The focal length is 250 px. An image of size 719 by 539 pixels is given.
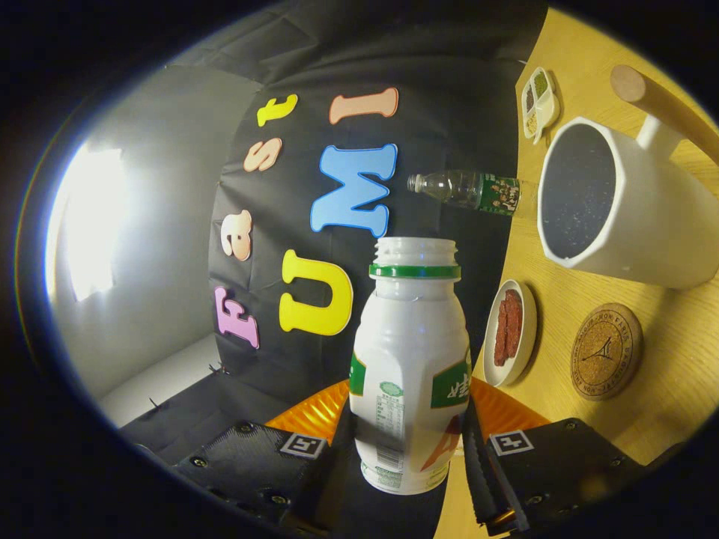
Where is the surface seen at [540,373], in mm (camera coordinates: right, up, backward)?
(188, -130, -189)

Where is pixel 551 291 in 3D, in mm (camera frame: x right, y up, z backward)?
(221, -28, -221)

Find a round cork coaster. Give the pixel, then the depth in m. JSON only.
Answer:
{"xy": [606, 350], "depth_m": 0.091}

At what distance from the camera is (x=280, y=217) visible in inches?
36.01

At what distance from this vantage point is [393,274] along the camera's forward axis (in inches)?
3.62

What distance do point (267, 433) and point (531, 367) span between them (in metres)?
0.291

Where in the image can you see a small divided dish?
[540,103]

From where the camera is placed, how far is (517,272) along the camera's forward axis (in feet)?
1.294

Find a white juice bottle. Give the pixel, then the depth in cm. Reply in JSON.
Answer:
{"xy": [412, 358], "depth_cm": 8.4}

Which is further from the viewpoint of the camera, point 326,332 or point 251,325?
point 251,325

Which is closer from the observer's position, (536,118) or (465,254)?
(536,118)

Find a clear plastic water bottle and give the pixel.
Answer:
(466, 191)

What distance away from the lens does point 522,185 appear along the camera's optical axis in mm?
253

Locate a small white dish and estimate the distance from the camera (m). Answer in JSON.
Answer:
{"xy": [510, 332], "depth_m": 0.278}

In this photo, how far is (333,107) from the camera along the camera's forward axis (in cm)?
79.9

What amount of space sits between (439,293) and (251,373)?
3.979ft

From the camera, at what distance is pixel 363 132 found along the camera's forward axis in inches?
29.92

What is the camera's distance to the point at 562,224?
2.96 inches

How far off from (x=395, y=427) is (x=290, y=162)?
1.036 m

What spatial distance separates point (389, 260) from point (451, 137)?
2.556 ft

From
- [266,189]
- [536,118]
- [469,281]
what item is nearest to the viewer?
[536,118]

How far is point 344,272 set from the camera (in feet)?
2.674

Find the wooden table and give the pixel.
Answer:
(689,351)
